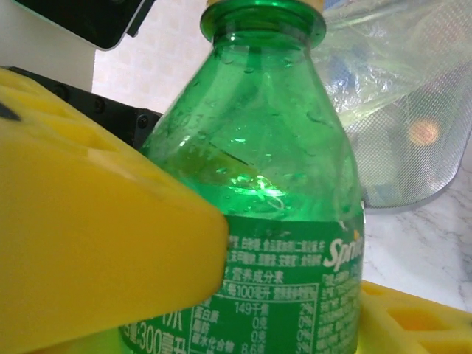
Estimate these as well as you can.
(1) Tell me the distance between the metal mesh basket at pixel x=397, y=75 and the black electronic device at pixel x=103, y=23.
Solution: 8.7 inches
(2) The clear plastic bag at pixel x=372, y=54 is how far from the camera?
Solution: 8.7 inches
